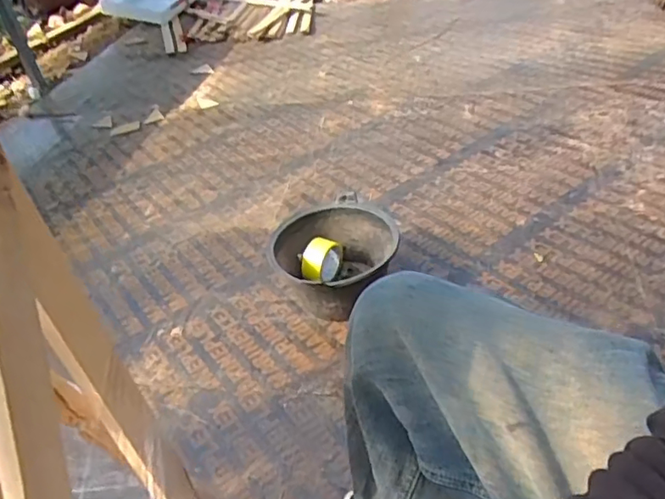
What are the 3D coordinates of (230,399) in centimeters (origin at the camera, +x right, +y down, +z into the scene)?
(-18.5, 27.1, 104.0)

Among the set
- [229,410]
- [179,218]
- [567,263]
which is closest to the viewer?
[229,410]

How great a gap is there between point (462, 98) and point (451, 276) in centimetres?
84.4

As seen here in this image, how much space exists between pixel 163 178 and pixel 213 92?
0.67 m

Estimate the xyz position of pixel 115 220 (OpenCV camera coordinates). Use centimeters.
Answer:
(-61.4, -8.3, 162.7)

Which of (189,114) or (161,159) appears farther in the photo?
(189,114)

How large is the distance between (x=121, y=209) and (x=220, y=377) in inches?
31.36

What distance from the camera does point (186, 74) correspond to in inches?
100.46

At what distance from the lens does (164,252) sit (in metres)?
1.45

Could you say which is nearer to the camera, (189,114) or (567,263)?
(567,263)

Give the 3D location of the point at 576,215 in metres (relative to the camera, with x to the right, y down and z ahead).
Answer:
(0.561, -0.079, 1.320)

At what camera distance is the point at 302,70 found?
7.669 feet

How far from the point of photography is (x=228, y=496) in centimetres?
89.7

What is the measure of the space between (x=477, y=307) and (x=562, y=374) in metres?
0.09

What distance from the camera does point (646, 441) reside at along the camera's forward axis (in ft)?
0.85

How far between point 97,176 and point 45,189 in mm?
159

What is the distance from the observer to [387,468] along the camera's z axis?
1.754ft

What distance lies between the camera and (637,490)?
0.24m

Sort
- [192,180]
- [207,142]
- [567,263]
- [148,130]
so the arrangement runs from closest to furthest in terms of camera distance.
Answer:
1. [567,263]
2. [192,180]
3. [207,142]
4. [148,130]

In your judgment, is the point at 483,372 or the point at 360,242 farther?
the point at 360,242

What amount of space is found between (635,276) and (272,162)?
1033mm

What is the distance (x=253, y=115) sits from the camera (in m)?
2.02

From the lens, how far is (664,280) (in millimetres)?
1118
